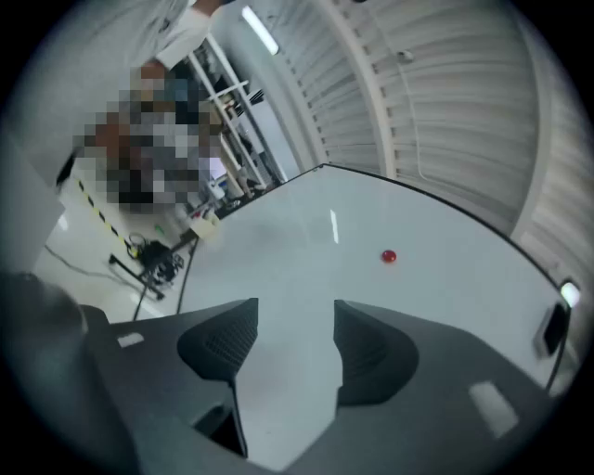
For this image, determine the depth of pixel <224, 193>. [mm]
1888 millimeters
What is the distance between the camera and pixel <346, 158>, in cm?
208.7 centimeters
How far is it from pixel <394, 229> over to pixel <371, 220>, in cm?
6.7 centimeters
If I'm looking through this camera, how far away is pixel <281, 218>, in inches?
19.9 inches
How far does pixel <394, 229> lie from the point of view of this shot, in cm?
29.6 centimeters
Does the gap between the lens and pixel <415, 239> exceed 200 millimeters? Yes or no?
Yes
